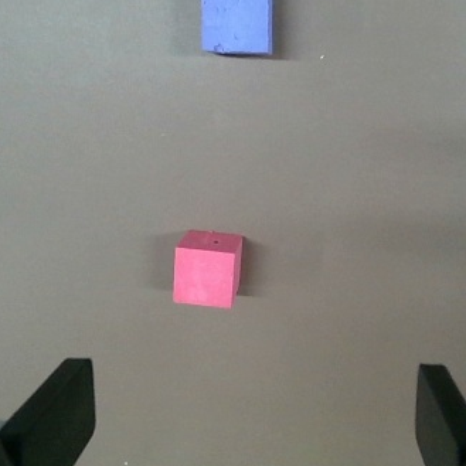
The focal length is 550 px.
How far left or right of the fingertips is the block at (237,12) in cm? Left by 3.9 cm.
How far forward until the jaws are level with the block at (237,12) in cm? 34.9 cm.
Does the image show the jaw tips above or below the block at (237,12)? Below.
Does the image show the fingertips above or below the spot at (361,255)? Below.
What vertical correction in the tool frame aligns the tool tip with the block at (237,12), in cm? Up by 19.1 cm.
